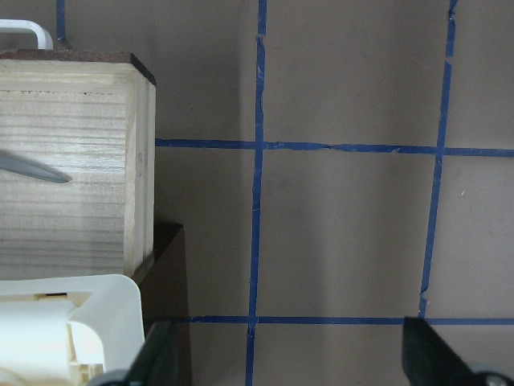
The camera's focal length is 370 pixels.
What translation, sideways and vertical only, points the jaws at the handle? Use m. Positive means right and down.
[-0.228, -0.188]

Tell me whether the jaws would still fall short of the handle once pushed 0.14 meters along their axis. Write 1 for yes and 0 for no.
1

